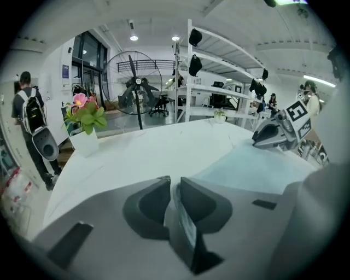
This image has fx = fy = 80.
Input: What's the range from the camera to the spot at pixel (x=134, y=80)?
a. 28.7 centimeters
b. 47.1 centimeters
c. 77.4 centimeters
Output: c. 77.4 centimeters
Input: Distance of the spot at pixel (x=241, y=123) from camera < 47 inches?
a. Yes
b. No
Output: b. No
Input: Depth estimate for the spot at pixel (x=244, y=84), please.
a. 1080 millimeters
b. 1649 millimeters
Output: b. 1649 millimeters
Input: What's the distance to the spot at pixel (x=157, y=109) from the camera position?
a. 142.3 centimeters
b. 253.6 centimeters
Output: b. 253.6 centimeters
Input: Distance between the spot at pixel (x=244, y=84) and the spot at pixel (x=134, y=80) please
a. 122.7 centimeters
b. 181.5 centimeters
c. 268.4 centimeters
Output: c. 268.4 centimeters
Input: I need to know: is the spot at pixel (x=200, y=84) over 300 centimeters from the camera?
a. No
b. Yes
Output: b. Yes
